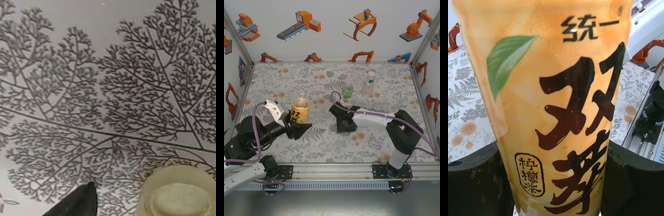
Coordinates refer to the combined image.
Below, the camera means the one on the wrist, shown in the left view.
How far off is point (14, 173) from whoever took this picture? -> 15.8 cm.
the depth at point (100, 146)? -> 14.9 cm.
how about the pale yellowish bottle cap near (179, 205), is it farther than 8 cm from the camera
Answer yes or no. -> Yes.
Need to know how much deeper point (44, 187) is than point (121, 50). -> 2.7 cm.
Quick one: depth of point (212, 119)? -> 13.8 cm.
